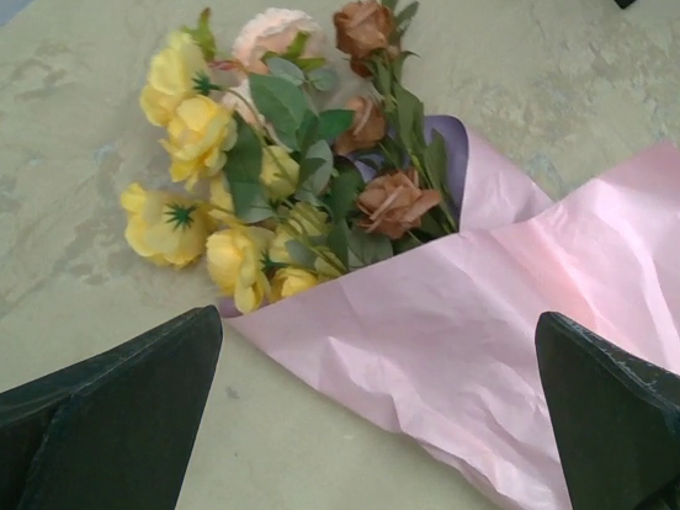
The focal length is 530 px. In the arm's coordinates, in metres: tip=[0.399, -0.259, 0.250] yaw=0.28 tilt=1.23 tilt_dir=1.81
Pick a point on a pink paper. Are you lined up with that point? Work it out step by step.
Pink paper: pixel (405, 336)
Where the gripper would land if lowered straight down: (357, 394)
Gap right in the image ~ 0.027 m
Gap up in the image ~ 0.032 m
Image right, in the arm's axes = (cos(yaw), sin(yaw)) = (cos(0.28), sin(0.28)) = (0.961, 0.276)
Image up, in the arm's axes = (-sin(yaw), cos(yaw)) = (-0.276, 0.961)
Move = gap right * image right + gap up * image up = 0.027 * (0.961, 0.276) + 0.032 * (-0.276, 0.961) = (0.017, 0.038) m
Goal = tip + move = (0.399, -0.259) + (0.017, 0.038) = (0.416, -0.221) m
Length of the move = sqrt(0.017**2 + 0.038**2) = 0.042 m
Lined up (within 0.02 m)? 0.042 >= 0.02, so no
